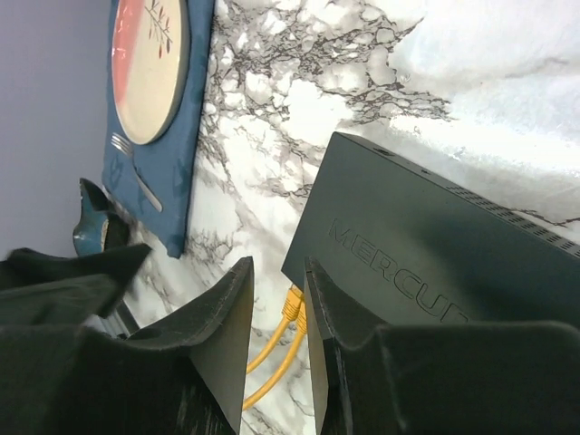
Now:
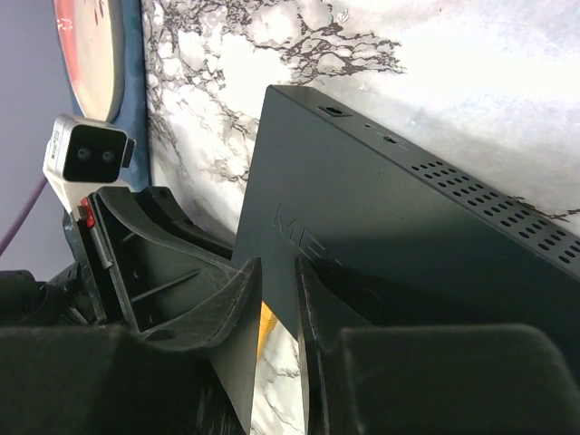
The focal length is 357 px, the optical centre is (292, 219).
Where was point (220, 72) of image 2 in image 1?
[285, 107]
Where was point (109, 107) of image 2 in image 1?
[159, 127]
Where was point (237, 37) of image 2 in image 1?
[307, 83]
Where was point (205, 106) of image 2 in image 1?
[264, 133]
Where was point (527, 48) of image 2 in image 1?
[541, 113]
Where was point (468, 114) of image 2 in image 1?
[498, 153]
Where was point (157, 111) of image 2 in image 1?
[210, 134]
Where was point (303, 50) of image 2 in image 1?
[367, 98]
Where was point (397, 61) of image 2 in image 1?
[446, 113]
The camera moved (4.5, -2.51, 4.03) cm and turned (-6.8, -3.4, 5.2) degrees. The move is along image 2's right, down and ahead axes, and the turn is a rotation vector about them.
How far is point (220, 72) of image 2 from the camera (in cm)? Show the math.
In image 1: (285, 107)
Lens distortion: small
Without the rotation = (285, 107) rotated by (6.8, 3.4, -5.2) degrees = (294, 59)
Parallax in x = 294 − 220 = 74 px
Pixels from centre = 294 − 292 = 2 px
Depth = (focal length × move right − pixels from centre × move ahead) ÷ parallax = (357 × 4.5 − 2 × 4.03) ÷ 74 = (1606.5 − 8.06) ÷ 74 = 1598.44 ÷ 74 = 21.6 cm
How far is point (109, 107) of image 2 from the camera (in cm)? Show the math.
In image 1: (159, 127)
Lens distortion: small
Without the rotation = (159, 127) rotated by (6.8, 3.4, -5.2) degrees = (169, 95)
Parallax in x = 169 − 109 = 60 px
Pixels from centre = 169 − 292 = -123 px
Depth = (focal length × move right − pixels from centre × move ahead) ÷ parallax = (357 × 4.5 − (-123) × 4.03) ÷ 60 = (1606.5 − (-495.69)) ÷ 60 = 2102.19 ÷ 60 = 35.0 cm
